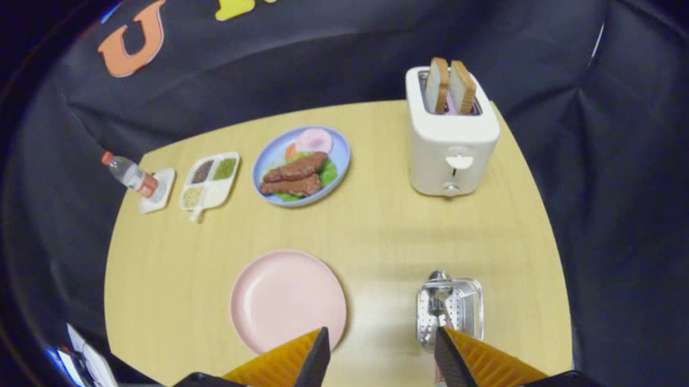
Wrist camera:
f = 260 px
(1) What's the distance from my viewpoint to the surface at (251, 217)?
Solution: 49.1 centimetres
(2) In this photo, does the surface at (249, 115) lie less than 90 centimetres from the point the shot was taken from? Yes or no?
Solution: Yes
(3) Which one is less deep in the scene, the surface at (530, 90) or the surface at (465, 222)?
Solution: The surface at (465, 222)
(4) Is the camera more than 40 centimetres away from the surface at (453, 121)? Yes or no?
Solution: No
